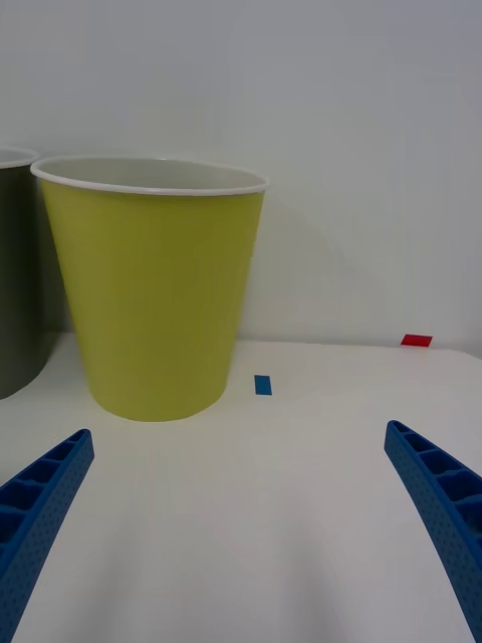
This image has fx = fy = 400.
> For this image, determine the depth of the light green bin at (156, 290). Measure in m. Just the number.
0.312
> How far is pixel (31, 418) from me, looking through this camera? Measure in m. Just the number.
0.382
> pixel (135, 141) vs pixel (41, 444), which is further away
pixel (135, 141)
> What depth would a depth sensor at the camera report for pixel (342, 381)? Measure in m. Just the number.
0.488
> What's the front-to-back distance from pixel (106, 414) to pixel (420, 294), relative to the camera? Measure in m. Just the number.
0.146
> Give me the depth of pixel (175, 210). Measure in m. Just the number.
0.271
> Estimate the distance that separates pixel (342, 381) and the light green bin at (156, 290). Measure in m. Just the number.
0.280
